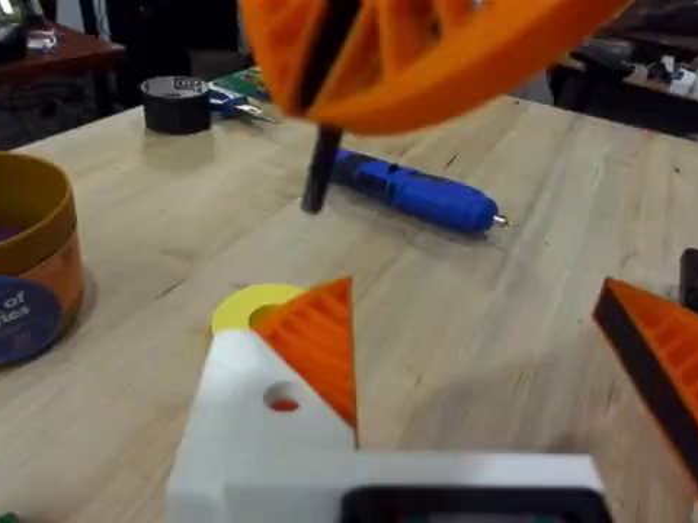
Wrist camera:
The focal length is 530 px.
1. camera to the holder seen at <236, 308> distance pls
Give it in centimetres.
39.8 centimetres
2. nearer the camera? point <524, 355> or point <189, 467>
Point <189, 467>
3. depth check: point <21, 420> vs point <518, 472>, which is farther
Point <21, 420>
